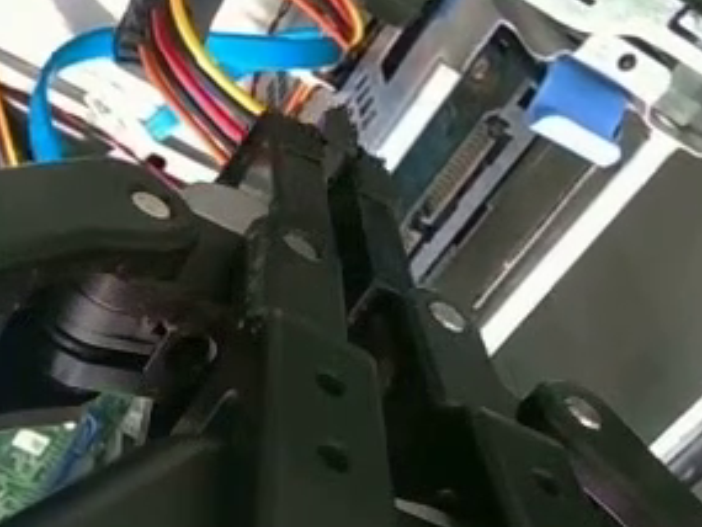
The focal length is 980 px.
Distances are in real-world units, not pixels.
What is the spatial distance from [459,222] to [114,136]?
123mm

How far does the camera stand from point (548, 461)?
3.94 inches

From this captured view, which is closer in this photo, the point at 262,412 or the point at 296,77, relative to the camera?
the point at 262,412

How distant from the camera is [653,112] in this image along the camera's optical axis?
7.20 inches

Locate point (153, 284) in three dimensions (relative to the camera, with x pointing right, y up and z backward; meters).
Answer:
(-0.022, -0.002, -0.108)

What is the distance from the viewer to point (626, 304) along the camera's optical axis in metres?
0.270

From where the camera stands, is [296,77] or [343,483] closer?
[343,483]

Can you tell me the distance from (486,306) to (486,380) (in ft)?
0.276

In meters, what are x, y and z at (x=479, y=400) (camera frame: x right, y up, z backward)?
(0.014, -0.015, -0.114)

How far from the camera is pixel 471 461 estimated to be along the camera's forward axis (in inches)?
3.93

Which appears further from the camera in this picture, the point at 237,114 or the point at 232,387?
the point at 237,114

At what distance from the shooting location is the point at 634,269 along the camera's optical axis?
0.903ft

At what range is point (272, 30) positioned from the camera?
0.986 feet

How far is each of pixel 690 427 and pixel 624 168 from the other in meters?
0.056

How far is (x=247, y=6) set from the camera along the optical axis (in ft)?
0.982

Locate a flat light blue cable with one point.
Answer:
[45, 112]

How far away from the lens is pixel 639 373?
246 millimetres

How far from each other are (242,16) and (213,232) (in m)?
0.199
